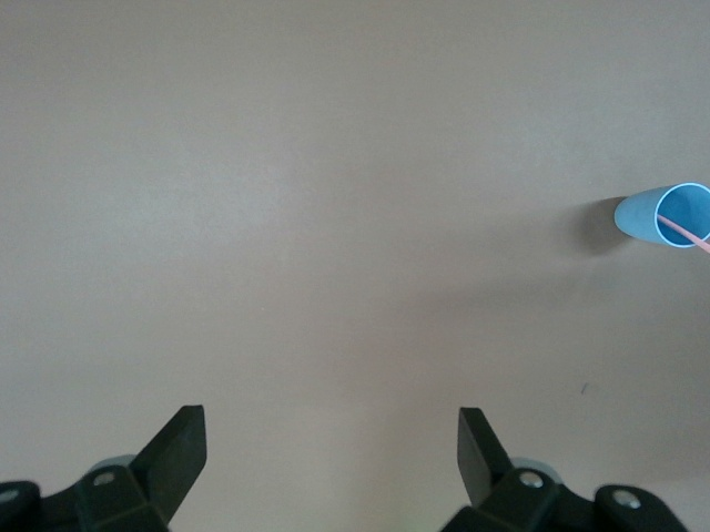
distance from camera to the stick seen at (686, 233) in cm?
51.2 centimeters

distance the cup seen at (662, 217) and the stick seen at (686, 233)
In cm, please.
4.3 centimeters

Quick one: depth of the cup seen at (662, 217) in cm?
54.8 centimeters

How far does the camera sit from the surface at (484, 381) in cm?
64.0 centimeters

Give the depth of the surface at (205, 318) relative to the camera. In cm, please.
62.3 centimeters

Distance between the surface at (624, 85) and the surface at (524, 130) please
In cm, please.
14.8 centimeters

How far away does the surface at (524, 130) sit from the point where this was shot in cm?
59.1 centimeters

What's the as-the-crow-flies distance from the surface at (499, 272) to the surface at (205, 318) in cm?
43.0 centimeters

